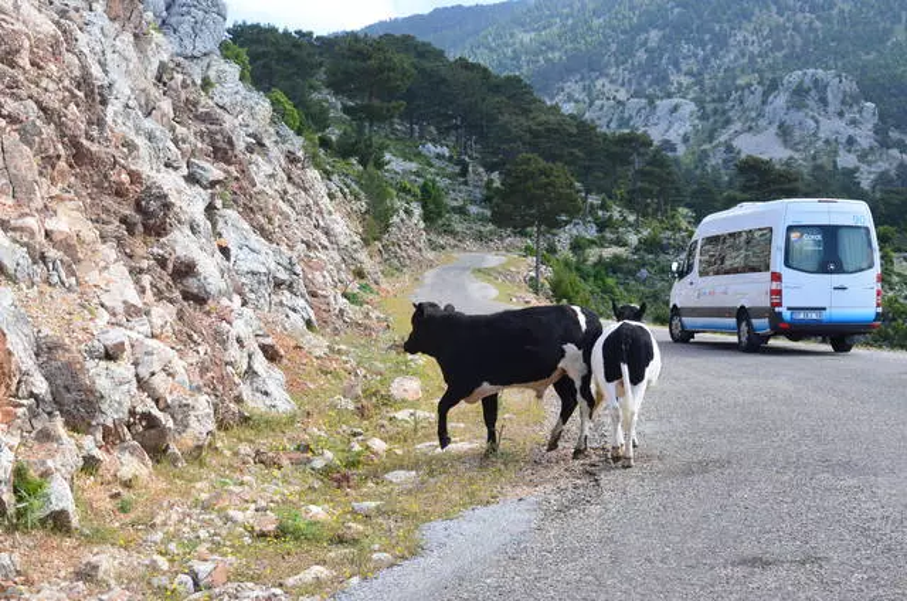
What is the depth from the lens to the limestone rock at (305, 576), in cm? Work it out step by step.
Opposite edges: (282, 583), (332, 571)
Physical size across the line of sight ≈ 37.0 cm
Apparent size = sqrt((332 - 282)^2 + (583 - 571)^2) = 51 px
Focal length ≈ 840 px
Depth = focal length * physical size / apparent size = 840 * 37.0 / 51 = 609.4 cm
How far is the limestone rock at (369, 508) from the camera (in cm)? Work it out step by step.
Opposite edges: (352, 508), (381, 508)
Physical size across the line of sight ≈ 27.2 cm
Apparent size = 381 - 352 = 29 px
Depth = focal length * physical size / apparent size = 840 * 27.2 / 29 = 787.9 cm
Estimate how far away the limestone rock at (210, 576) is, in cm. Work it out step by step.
Opposite edges: (188, 573), (227, 573)
Physical size across the line of sight ≈ 27.6 cm
Apparent size = 227 - 188 = 39 px
Depth = focal length * physical size / apparent size = 840 * 27.6 / 39 = 594.5 cm
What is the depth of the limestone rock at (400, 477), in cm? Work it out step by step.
Opposite edges: (383, 477), (416, 477)
Physical size across the line of sight ≈ 35.9 cm
Apparent size = 416 - 383 = 33 px
Depth = focal length * physical size / apparent size = 840 * 35.9 / 33 = 913.8 cm
